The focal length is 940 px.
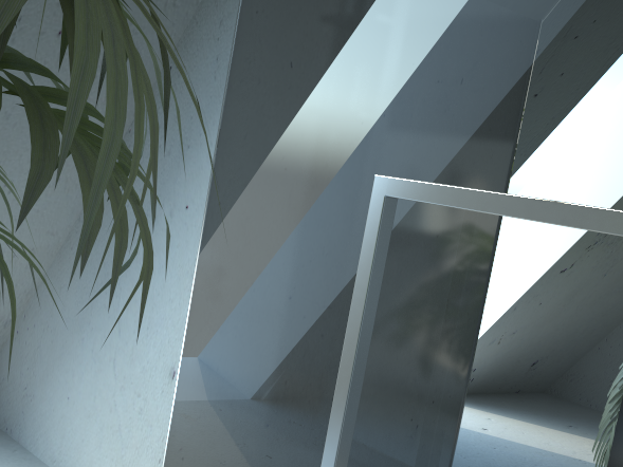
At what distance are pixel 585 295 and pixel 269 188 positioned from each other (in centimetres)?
70

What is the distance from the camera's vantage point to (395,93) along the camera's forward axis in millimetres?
1604

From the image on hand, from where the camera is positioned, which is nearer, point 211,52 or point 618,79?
point 618,79

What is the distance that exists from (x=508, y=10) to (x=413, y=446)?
0.69 m

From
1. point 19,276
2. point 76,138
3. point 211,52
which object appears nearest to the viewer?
point 76,138

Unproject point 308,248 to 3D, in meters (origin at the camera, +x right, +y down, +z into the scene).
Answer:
(-0.01, 0.03, 1.72)

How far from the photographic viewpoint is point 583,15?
136cm

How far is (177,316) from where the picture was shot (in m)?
2.00

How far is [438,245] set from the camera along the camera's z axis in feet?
4.94

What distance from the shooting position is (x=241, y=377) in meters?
1.83

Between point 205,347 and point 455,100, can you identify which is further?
point 205,347

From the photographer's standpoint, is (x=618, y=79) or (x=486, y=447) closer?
(x=618, y=79)

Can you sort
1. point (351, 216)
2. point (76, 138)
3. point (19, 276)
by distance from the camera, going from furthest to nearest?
point (19, 276), point (351, 216), point (76, 138)

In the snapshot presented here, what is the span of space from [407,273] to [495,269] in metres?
0.17

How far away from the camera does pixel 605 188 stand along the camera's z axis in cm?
131

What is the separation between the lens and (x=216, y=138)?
6.42ft

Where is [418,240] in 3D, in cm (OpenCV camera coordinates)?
(17, 1, 154)

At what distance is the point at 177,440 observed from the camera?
1962mm

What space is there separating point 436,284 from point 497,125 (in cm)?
26

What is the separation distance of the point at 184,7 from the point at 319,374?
875 mm

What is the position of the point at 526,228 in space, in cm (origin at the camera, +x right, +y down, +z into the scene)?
(31, -1, 139)

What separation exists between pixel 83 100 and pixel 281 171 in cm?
154

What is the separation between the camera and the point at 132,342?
6.96 feet
